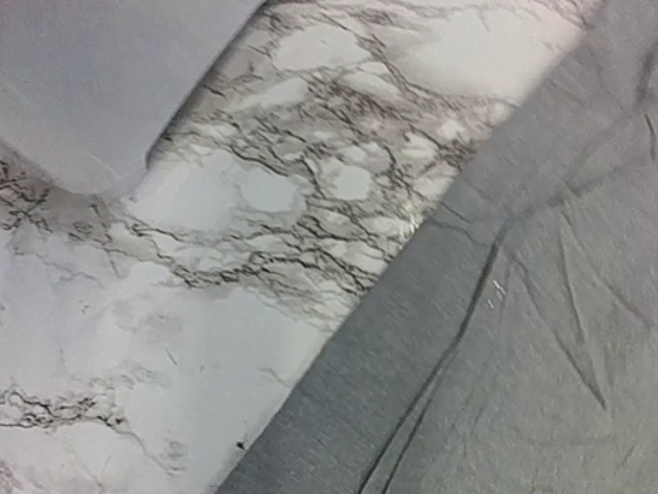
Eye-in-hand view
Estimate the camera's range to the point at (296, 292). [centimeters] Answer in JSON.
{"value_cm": 23.8}
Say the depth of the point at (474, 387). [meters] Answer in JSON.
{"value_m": 0.221}
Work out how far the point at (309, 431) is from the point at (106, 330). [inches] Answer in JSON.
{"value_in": 4.7}
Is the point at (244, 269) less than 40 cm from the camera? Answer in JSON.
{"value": true}
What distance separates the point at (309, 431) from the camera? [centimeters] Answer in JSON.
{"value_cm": 21.6}
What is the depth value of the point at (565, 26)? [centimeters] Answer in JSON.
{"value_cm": 29.8}
